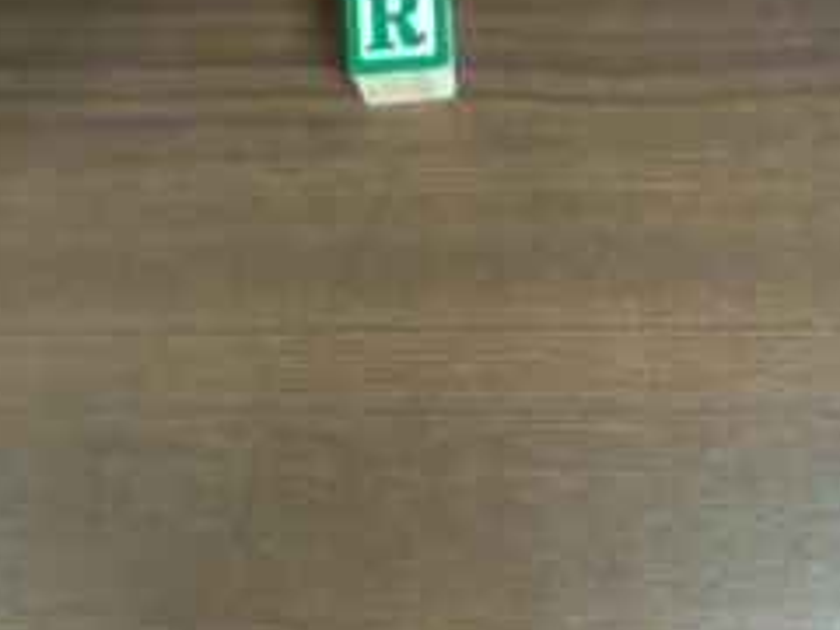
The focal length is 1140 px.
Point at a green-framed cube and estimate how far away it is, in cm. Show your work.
Position in the image: (400, 29)
Endpoints: (347, 40), (451, 33)
Size in pixels = √((451 − 347)² + (40 − 33)²) = 104 px
True size ≈ 3.1 cm
Distance from the camera = focal length × true size ÷ size in pixels = 1140 × 3.1 ÷ 104 = 34.0 cm
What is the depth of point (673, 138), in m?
0.361
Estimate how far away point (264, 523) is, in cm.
37.4
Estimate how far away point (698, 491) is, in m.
0.362
